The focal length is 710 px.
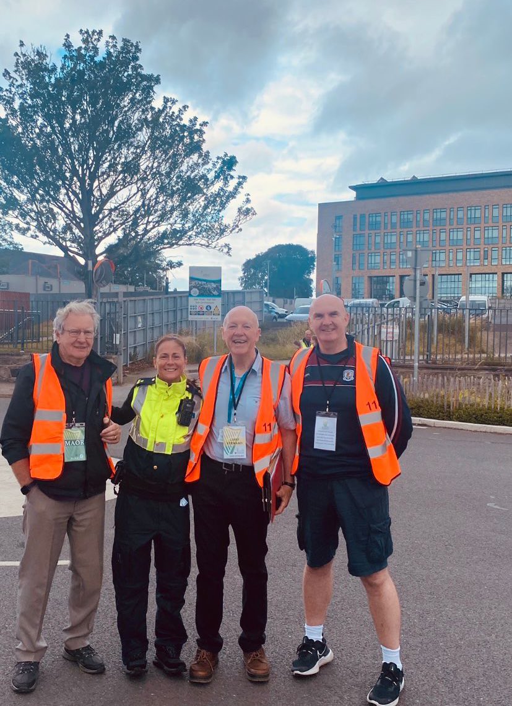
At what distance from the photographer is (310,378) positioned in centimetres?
374

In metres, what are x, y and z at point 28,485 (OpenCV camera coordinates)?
(-1.17, 0.68, 3.62)

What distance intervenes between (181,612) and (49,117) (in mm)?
34001

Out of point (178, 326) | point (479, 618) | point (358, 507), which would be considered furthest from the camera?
point (178, 326)

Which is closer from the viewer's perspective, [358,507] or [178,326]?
[358,507]

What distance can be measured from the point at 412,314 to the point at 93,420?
1817 cm

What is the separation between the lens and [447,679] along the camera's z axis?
358cm

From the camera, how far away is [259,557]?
3.75m

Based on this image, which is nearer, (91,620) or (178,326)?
(91,620)

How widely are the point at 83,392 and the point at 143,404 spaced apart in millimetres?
321

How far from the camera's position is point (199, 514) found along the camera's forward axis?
3.74m

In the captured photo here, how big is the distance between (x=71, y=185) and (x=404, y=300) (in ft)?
79.9

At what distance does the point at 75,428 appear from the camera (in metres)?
3.70

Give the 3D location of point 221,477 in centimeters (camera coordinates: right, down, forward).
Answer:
(-18, 65, 368)

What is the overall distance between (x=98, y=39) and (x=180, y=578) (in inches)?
1463

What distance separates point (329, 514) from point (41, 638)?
5.33 feet

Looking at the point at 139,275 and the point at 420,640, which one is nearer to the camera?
the point at 420,640

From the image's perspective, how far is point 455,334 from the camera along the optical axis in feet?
68.3

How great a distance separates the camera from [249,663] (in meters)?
3.66

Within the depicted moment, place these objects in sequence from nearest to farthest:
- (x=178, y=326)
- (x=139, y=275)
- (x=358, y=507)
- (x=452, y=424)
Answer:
(x=358, y=507), (x=452, y=424), (x=178, y=326), (x=139, y=275)

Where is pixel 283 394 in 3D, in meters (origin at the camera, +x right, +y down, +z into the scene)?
(0.15, 0.23, 3.81)

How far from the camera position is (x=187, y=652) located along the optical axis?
12.9ft

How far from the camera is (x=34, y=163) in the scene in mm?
34000
